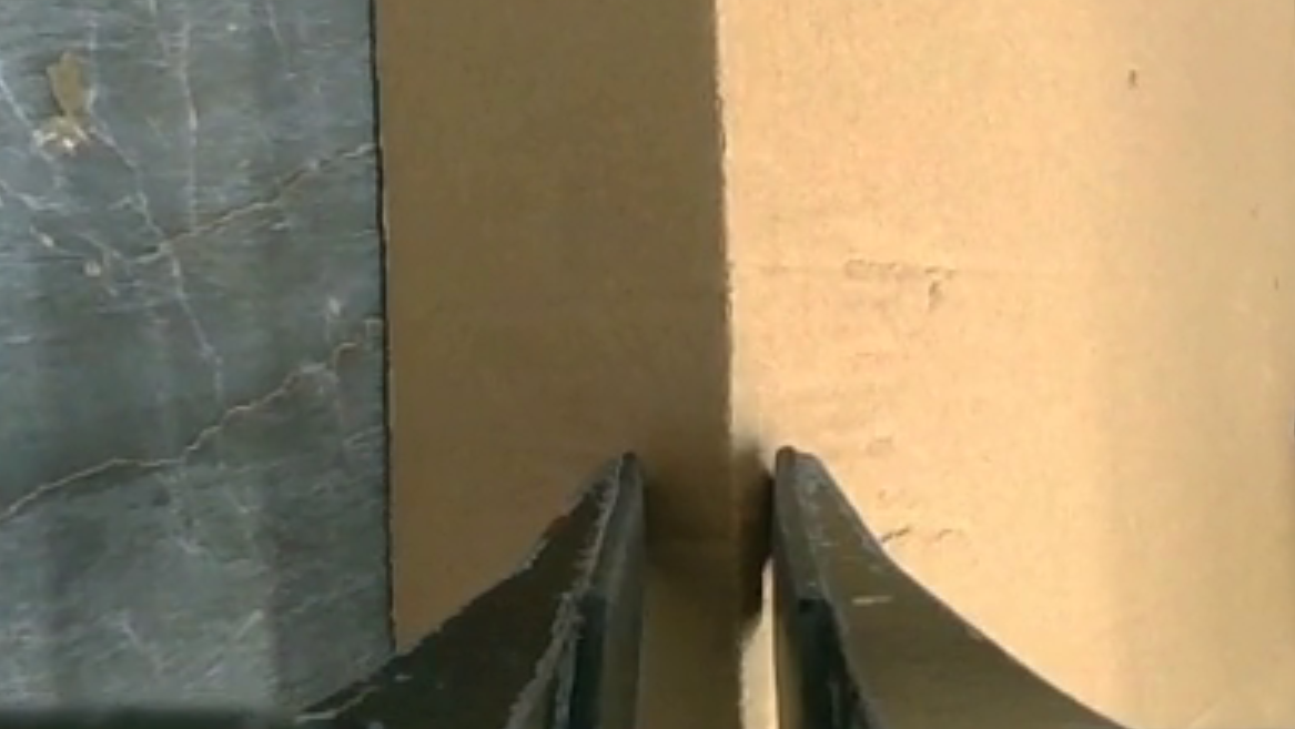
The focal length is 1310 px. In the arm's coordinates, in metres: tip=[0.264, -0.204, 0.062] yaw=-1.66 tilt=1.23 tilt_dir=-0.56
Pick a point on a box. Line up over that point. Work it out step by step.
Box: pixel (847, 71)
Going straight down, the gripper lands at: (705, 487)
Gap right in the picture ≈ 0.017 m
Gap up in the picture ≈ 0.052 m
Picture right, in the arm's axes = (cos(yaw), sin(yaw)) = (cos(-1.66), sin(-1.66)) = (-0.089, -0.996)
Picture up, in the arm's axes = (-sin(yaw), cos(yaw)) = (0.996, -0.089)
Move = gap right * picture right + gap up * picture up = 0.017 * (-0.089, -0.996) + 0.052 * (0.996, -0.089) = (0.050, -0.022) m
Goal = tip + move = (0.264, -0.204) + (0.050, -0.022) = (0.314, -0.226) m
Distance to move = sqrt(0.050^2 + (-0.022)^2) = 0.055 m
Lined up before the move (within 0.02 m)? 0.055 >= 0.02, so no
